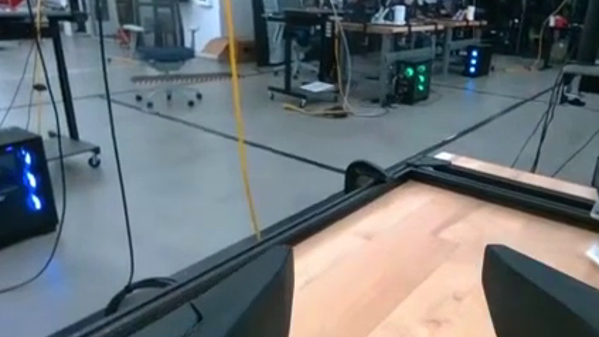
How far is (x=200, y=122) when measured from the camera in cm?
438.1

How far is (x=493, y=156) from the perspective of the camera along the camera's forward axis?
3.501 meters

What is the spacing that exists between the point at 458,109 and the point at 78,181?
373.3 centimetres

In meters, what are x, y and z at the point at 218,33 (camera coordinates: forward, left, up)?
(6.444, 1.083, 1.845)

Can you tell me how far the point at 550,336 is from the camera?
73mm

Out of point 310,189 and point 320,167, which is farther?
point 320,167

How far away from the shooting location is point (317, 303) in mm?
457

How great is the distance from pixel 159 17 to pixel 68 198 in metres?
3.354

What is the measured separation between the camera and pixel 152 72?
5.820 m

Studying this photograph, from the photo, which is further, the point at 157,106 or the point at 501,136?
the point at 157,106

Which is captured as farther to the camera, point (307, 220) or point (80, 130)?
point (80, 130)

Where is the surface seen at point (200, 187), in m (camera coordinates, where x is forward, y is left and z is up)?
(2.971, 0.617, -0.123)

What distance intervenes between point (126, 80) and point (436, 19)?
12.286 feet

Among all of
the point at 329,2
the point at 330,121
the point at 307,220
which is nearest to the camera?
the point at 307,220

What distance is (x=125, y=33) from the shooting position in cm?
571.0

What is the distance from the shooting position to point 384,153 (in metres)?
3.560

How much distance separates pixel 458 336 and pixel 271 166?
2957mm

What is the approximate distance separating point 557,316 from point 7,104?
4.113m

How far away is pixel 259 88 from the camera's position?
18.834 ft

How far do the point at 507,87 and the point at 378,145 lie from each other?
3.038 meters

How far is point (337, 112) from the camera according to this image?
4706 millimetres

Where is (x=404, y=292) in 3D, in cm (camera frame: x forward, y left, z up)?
(47.1, -11.1, -13.0)

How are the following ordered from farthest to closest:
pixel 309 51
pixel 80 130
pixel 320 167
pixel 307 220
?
pixel 309 51
pixel 80 130
pixel 320 167
pixel 307 220
